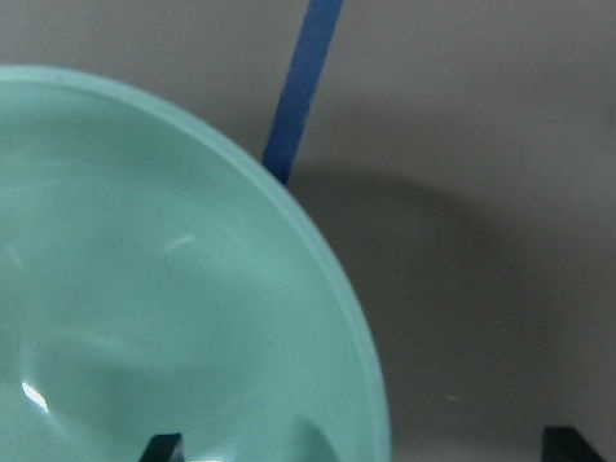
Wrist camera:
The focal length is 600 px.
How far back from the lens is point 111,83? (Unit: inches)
Looking through the camera, point 111,83 is about 7 in away.

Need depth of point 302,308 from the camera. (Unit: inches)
Relative to the camera, point 302,308 sits at a depth of 7 in.

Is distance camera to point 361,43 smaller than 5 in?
No.

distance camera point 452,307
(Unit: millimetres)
Along the camera's viewing axis, point 452,307 is 181 mm out.

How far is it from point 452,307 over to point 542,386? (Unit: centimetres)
The direct distance between point 452,307 and point 542,386 works out to 4 cm.

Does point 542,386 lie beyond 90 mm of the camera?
Yes.

